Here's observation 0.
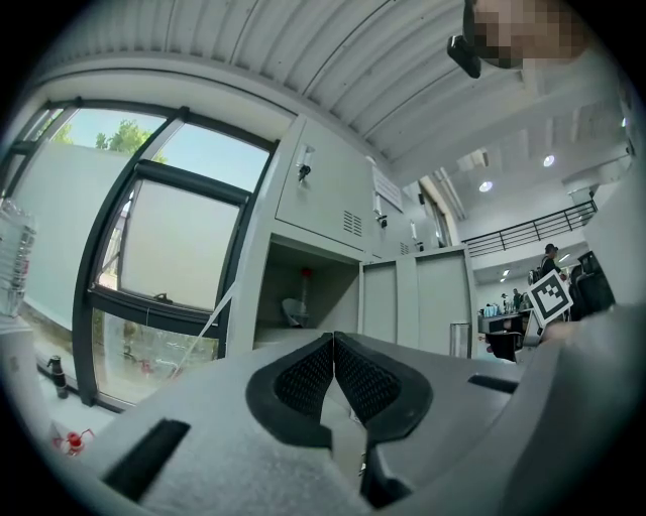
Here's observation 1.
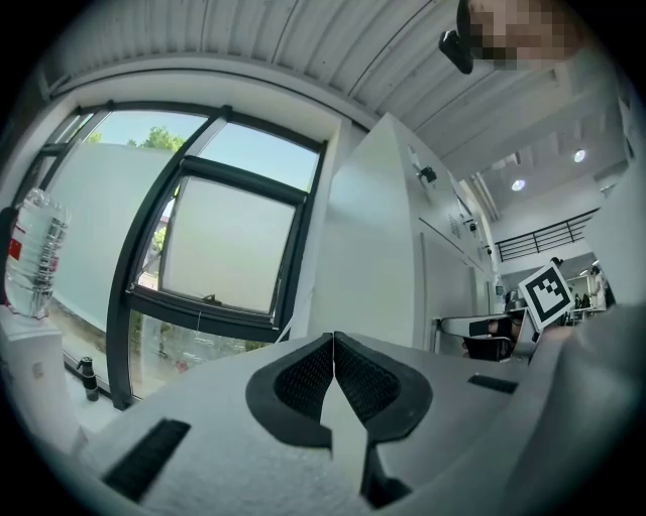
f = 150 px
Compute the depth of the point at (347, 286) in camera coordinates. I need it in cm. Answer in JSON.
{"answer_cm": 36.5}
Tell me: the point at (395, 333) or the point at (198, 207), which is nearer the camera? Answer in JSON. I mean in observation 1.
{"answer": "point at (395, 333)"}
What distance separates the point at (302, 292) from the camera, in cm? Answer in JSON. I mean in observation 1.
{"answer_cm": 72.1}
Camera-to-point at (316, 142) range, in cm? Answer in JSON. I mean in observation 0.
{"answer_cm": 40.5}
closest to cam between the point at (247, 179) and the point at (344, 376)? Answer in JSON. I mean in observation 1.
{"answer": "point at (344, 376)"}
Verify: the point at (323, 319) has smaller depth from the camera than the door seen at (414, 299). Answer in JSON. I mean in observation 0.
{"answer": false}
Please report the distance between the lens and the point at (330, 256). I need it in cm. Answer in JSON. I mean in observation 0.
{"answer_cm": 36.9}
